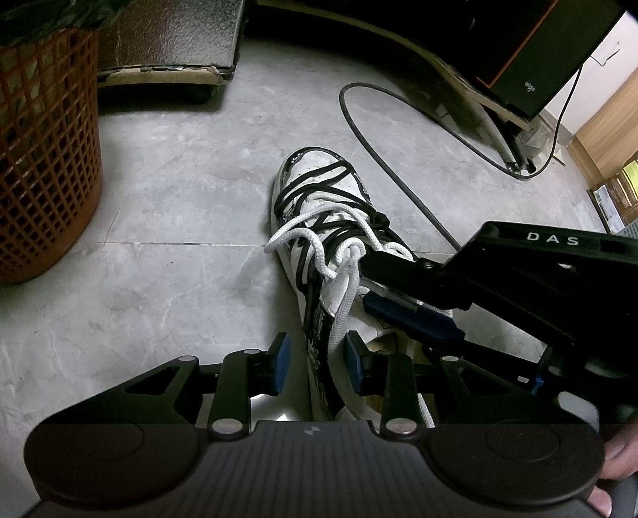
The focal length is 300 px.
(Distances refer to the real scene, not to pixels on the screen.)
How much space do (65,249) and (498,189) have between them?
66.2 cm

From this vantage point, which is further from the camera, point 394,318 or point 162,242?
point 162,242

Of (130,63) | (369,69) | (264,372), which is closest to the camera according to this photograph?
(264,372)

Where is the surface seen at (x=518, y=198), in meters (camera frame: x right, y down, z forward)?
(0.432, -0.145, 0.510)

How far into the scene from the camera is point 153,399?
0.215 feet

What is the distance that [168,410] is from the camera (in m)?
0.062

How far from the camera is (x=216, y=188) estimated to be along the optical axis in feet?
0.942

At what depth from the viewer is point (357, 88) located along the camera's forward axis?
1.559ft

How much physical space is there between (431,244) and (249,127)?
27.1 centimetres

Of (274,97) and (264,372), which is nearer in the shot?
(264,372)

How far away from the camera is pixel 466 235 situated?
0.381 metres

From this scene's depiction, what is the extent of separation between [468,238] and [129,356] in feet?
1.392

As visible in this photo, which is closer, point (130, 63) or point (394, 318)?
point (394, 318)

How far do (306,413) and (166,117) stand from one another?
368mm

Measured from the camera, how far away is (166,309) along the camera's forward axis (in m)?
0.221

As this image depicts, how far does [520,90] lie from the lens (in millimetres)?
387

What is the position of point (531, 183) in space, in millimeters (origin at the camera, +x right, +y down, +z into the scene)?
(552, -214, 588)

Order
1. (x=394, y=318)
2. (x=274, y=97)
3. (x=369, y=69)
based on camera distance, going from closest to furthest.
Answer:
(x=394, y=318) → (x=274, y=97) → (x=369, y=69)

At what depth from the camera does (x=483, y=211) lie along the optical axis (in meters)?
0.427

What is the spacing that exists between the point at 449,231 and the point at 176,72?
39.6cm

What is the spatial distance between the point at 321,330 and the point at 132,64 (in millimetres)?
350

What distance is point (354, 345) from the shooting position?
12.0 centimetres

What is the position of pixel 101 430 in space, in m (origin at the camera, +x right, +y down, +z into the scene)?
(-0.051, 0.039, 0.049)
